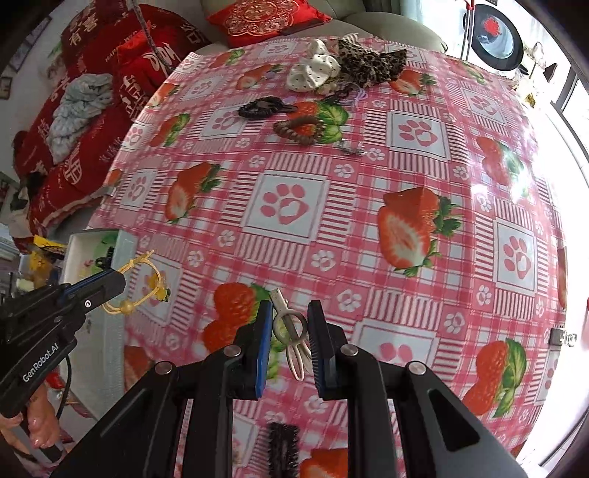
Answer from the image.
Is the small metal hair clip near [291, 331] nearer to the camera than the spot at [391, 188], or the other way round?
The small metal hair clip near [291, 331]
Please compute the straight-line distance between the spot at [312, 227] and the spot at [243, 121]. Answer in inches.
Around 7.5 inches
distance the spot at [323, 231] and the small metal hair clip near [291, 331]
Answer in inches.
Around 4.2 inches
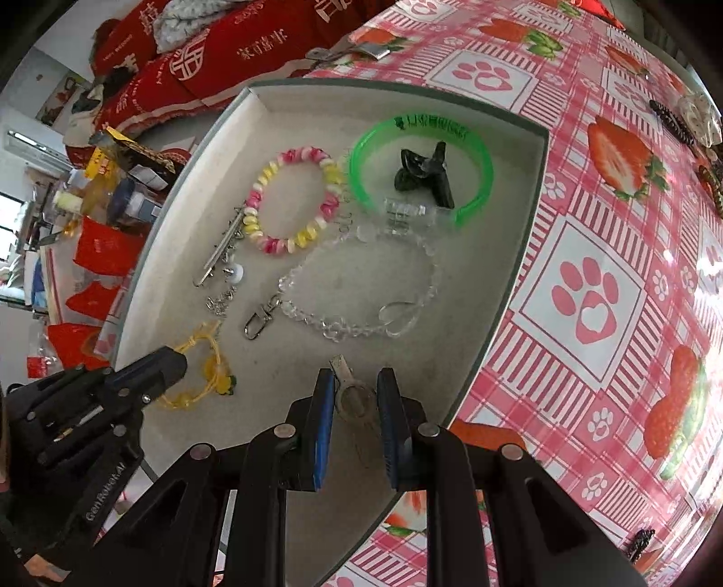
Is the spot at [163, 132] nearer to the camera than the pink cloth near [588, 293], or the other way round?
The pink cloth near [588, 293]
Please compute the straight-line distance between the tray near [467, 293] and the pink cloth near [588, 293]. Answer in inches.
Around 2.8 inches
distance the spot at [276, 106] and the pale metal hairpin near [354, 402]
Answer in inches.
Around 8.4 inches
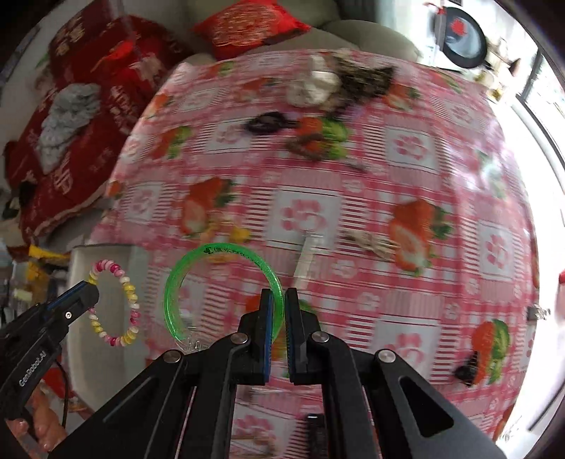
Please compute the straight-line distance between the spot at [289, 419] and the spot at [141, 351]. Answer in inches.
Around 7.8 inches
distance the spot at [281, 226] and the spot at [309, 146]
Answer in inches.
Around 4.3 inches
